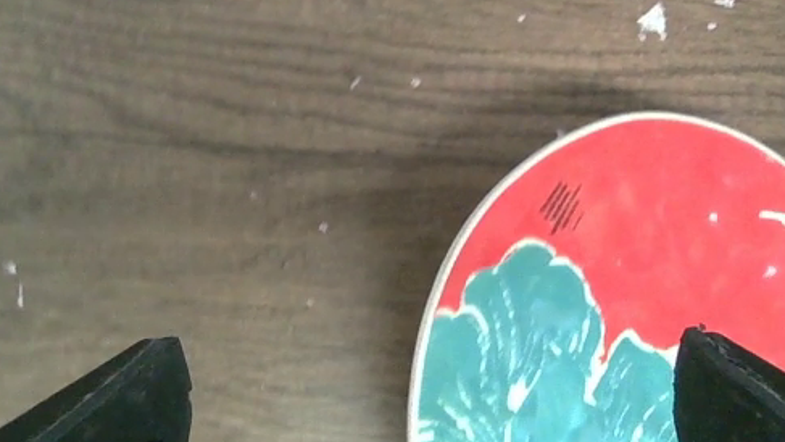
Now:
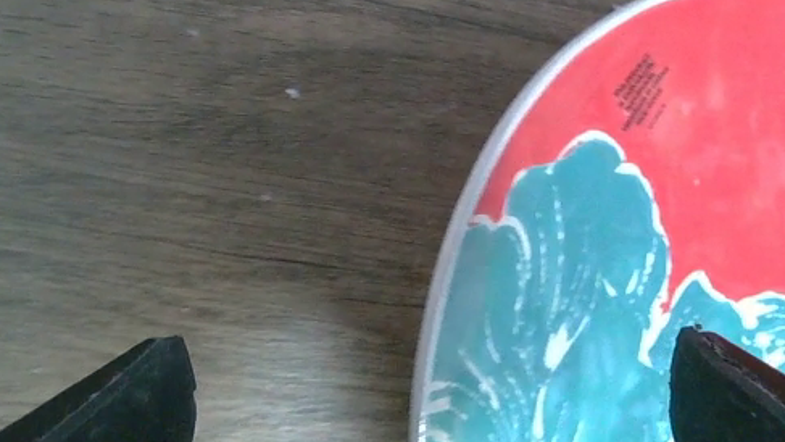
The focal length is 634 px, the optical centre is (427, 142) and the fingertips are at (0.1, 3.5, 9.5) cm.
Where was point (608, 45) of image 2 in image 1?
[531, 178]
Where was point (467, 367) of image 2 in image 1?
[446, 411]
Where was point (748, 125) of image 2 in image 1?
[657, 217]
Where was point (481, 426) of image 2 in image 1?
out of view
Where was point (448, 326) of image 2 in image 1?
[428, 384]
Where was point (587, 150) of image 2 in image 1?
[523, 253]
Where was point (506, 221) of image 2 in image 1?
[465, 309]
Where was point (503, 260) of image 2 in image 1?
[466, 336]
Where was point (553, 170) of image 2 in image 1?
[498, 270]
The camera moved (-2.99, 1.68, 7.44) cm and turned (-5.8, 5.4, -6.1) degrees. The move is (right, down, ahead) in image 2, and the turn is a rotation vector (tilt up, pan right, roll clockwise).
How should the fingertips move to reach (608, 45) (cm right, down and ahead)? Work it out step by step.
Same point in image 1: (531, 178)
Lens distortion: small
Without the rotation = (531, 178) rotated by (5.8, -5.4, 6.1) degrees = (469, 121)
Shift in x = 469 - 608 = -139 px
Pixels from centre = 469 - 427 = 42 px
Depth = (focal length · move right - pixels from centre · move ahead) / shift = (634 · (-2.99) - 42 · 7.44) / (-139) = (-1895.66 - 312.48) / (-139) = -2208.14 / (-139) = 15.9 cm
Right of the camera = (x - centre x) · depth / focal length = (608 - 427) · 15.9 / 634 = 4.5 cm
Down from the camera = (y - centre y) · depth / focal length = (45 - 142) · 15.9 / 634 = -2.4 cm
Offset = (right, down, depth) - fingertips = (4.5, -2.4, 15.9) - (0.1, 3.5, 9.5) = (4.4, -5.9, 6.4) cm
Would closing now pinch that exact spot? no
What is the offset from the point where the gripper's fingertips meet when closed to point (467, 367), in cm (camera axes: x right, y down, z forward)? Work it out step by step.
Same point in image 1: (446, 411)
Lens distortion: small
Without the rotation = (446, 411) rotated by (5.8, -5.4, 6.1) degrees = (362, 336)
Shift in x = 362 - 467 = -105 px
Pixels from centre = 362 - 427 = -65 px
Depth = (focal length · move right - pixels from centre · move ahead) / shift = (634 · (-2.99) - (-65) · 7.44) / (-105) = (-1895.66 - (-483.6)) / (-105) = -1412.06 / (-105) = 13.4 cm
Right of the camera = (x - centre x) · depth / focal length = (467 - 427) · 13.4 / 634 = 0.8 cm
Down from the camera = (y - centre y) · depth / focal length = (367 - 142) · 13.4 / 634 = 4.8 cm
Offset = (right, down, depth) - fingertips = (0.8, 4.8, 13.4) - (0.1, 3.5, 9.5) = (0.7, 1.3, 3.9) cm
Would closing now pinch that exact spot? no
